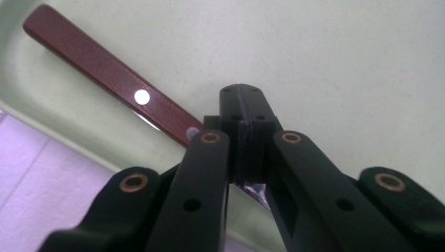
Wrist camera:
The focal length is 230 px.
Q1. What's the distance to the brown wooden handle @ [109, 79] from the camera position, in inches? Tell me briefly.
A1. The z-distance from the camera to the brown wooden handle @ [109, 79] is 4.1 in.

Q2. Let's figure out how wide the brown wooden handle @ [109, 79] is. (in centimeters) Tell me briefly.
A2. The brown wooden handle @ [109, 79] has a width of 1.5 cm.

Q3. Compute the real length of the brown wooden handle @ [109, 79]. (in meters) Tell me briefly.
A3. The longest visible dimension of the brown wooden handle @ [109, 79] is 0.087 m.

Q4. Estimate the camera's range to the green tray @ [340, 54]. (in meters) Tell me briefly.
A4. The range from the camera to the green tray @ [340, 54] is 0.117 m.

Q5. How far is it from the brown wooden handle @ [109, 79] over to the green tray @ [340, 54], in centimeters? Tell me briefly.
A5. The 3D distance between the brown wooden handle @ [109, 79] and the green tray @ [340, 54] comes to 11.5 cm.

